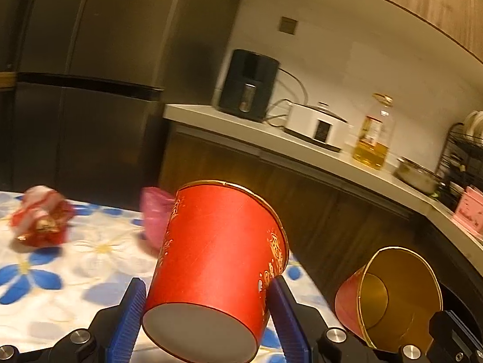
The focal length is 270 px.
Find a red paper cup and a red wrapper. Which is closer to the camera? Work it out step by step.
Red paper cup: at (225, 242), depth ~ 12.1 cm
Red wrapper: at (39, 223), depth ~ 28.5 cm
Comparison: 12.1 < 28.5
Closer: red paper cup
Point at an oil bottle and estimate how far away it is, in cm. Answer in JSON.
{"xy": [371, 149], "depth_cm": 101.3}
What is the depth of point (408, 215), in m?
0.77
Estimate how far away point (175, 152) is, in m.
0.92
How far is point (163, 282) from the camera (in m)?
0.11
